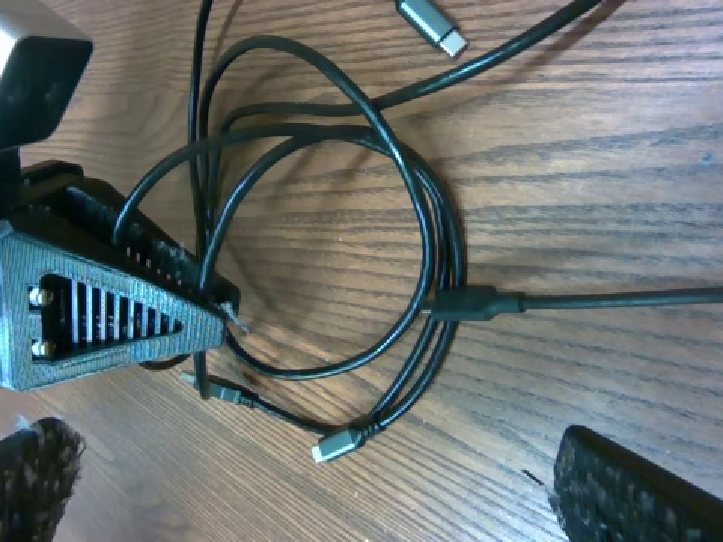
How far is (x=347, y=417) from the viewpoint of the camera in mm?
230

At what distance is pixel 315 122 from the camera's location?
225 mm

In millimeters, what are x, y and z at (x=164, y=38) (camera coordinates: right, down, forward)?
(-121, -143, 289)

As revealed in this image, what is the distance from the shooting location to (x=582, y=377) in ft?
0.549

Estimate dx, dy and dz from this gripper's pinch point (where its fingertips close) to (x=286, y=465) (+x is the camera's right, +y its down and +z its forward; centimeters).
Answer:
(-3.2, 7.1, 16.6)

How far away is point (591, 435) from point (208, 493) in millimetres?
283

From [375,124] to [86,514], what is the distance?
0.470 m

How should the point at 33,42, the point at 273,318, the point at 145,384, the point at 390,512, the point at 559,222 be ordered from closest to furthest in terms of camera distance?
the point at 33,42 → the point at 559,222 → the point at 390,512 → the point at 273,318 → the point at 145,384

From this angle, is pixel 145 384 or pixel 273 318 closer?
pixel 273 318

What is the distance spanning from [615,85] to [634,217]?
4.1 cm

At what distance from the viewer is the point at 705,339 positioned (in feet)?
0.481

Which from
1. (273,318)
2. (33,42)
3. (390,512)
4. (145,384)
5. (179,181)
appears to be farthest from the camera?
(145,384)

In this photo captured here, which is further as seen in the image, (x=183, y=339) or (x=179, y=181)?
(x=179, y=181)

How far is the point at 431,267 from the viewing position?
186 mm

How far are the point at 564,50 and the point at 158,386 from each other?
0.309m

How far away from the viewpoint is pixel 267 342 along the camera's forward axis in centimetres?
25.9

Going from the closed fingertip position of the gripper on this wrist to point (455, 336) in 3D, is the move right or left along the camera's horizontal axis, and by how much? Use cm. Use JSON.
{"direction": "right", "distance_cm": 4.4}

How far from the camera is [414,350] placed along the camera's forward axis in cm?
20.0

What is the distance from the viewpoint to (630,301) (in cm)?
15.5

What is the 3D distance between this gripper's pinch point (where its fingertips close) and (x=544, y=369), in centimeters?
10.7

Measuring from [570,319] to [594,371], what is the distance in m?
0.018

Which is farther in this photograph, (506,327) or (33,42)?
(506,327)

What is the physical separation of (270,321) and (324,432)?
6.3 cm

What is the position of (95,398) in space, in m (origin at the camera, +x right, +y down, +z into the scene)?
(-0.228, 0.109, 0.400)

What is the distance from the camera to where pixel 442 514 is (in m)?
0.205

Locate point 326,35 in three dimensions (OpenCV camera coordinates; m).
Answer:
(-0.016, -0.105, 0.216)

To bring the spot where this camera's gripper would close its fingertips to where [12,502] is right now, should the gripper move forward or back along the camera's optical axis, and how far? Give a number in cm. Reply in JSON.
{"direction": "back", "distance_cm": 2.3}
